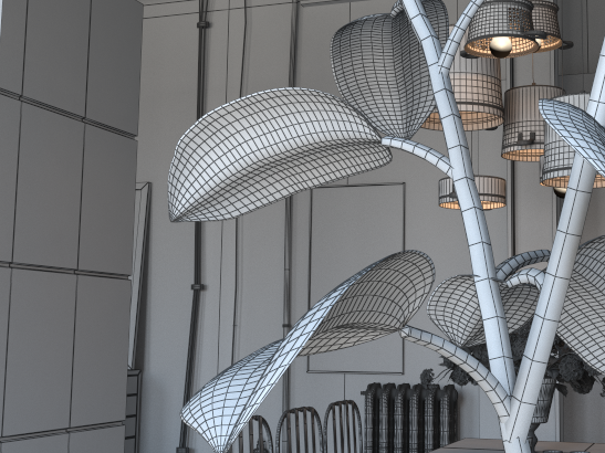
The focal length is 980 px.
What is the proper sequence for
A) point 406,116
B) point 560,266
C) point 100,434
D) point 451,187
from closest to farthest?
point 560,266
point 406,116
point 451,187
point 100,434

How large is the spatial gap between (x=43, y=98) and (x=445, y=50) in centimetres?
488

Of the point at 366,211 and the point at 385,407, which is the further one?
the point at 366,211

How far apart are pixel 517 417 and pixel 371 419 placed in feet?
20.3

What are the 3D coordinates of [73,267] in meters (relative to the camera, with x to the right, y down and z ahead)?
(-1.19, 0.22, 5.30)

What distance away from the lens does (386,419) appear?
639cm

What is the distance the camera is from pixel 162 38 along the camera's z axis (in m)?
7.79

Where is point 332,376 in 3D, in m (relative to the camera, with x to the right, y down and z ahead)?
(0.21, 1.05, 6.92)

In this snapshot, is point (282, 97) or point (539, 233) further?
point (539, 233)

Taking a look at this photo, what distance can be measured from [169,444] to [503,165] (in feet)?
10.5

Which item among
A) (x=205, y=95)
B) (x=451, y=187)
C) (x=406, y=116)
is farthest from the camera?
(x=205, y=95)

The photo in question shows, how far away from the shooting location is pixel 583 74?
6263 mm

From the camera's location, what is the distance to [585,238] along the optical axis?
6.14 m

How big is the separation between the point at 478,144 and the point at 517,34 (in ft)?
9.40

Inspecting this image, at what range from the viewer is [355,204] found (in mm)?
6980

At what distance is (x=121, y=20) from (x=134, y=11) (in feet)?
0.52

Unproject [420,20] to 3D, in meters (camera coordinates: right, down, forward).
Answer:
(0.06, -0.10, 0.48)

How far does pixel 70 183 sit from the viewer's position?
5.29m

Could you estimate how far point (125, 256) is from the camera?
18.8 feet

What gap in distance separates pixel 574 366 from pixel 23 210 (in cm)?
277

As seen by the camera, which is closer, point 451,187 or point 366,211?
point 451,187

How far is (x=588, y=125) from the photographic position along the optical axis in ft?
0.95

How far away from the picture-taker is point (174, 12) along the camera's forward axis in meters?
7.78
